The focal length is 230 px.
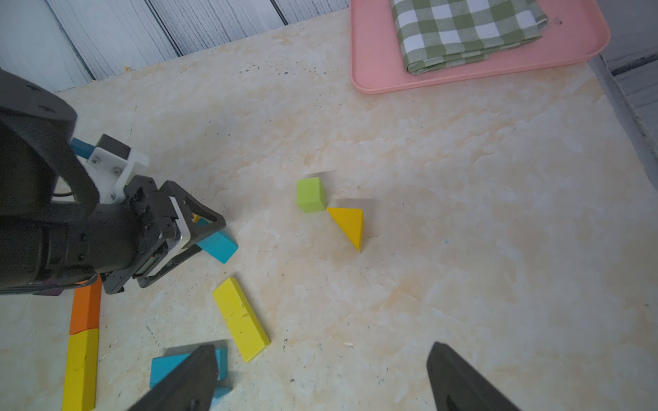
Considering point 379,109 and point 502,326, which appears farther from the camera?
point 379,109

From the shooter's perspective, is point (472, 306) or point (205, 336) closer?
point (472, 306)

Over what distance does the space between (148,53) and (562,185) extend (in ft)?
2.331

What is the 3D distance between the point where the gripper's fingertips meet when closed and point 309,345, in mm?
171

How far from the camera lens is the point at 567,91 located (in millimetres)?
266

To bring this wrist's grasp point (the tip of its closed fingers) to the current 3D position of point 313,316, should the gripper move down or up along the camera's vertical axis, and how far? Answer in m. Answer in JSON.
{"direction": "down", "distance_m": 0.050}

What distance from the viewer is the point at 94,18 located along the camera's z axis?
0.419 metres

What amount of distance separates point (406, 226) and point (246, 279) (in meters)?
0.201

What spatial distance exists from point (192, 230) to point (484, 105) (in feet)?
1.162

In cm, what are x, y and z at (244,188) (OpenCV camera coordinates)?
(-11.3, -3.9, 32.7)

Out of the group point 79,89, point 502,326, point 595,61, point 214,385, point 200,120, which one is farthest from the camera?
point 79,89

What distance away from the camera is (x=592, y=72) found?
0.266 metres

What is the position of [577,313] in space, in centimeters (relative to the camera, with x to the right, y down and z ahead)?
(22.7, 7.9, 20.6)

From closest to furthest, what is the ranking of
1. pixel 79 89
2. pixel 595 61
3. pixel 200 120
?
pixel 595 61 < pixel 200 120 < pixel 79 89

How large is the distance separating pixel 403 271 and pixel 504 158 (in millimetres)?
166

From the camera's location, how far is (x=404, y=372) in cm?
22.2

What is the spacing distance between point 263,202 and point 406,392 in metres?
0.255

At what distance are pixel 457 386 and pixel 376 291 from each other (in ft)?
0.585

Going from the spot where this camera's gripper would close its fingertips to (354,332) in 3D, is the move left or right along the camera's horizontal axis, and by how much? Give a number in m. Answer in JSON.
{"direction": "right", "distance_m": 0.031}

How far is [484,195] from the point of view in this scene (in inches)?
9.95

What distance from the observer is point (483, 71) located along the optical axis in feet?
0.944

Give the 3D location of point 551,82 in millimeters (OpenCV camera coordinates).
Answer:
(268, -151, 273)

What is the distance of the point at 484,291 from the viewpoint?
8.92 inches

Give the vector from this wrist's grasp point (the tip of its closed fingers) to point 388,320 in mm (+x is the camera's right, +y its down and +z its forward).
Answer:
(65, 47, 143)

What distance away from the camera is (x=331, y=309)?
0.830 ft

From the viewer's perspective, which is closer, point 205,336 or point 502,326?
point 502,326

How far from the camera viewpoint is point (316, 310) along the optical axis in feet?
0.841
